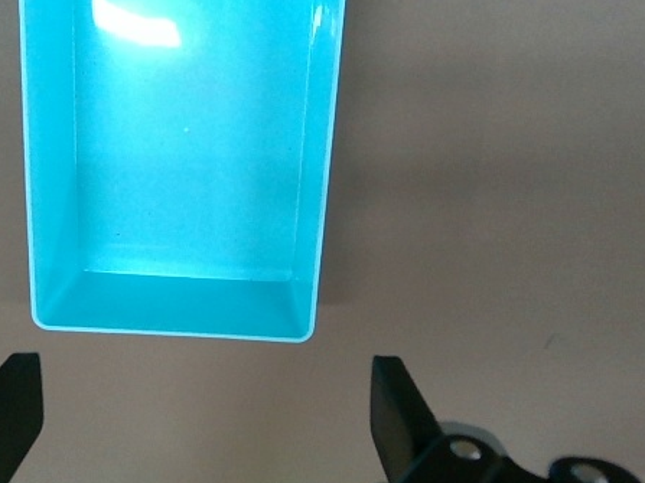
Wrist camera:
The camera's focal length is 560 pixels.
Operator: Is the blue container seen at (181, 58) less than 81 centimeters away from the gripper tips or not?
Robot: Yes
